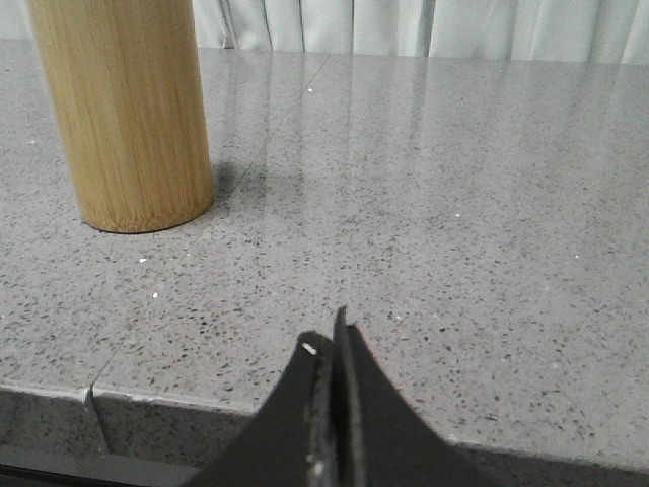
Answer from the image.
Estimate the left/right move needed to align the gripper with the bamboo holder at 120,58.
101 millimeters left.
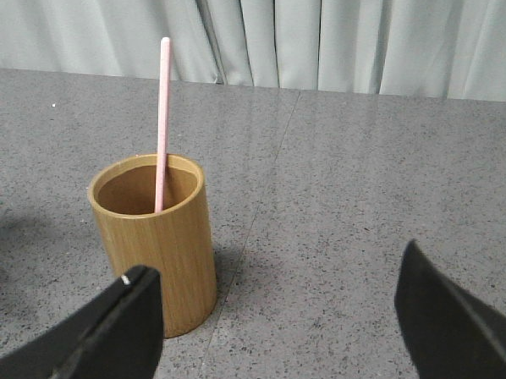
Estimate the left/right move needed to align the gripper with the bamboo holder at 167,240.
74 millimeters left.
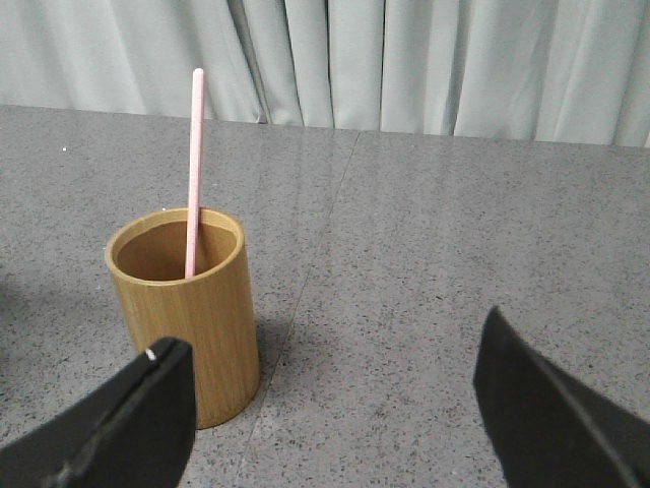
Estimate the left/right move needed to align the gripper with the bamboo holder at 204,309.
72 millimeters left.
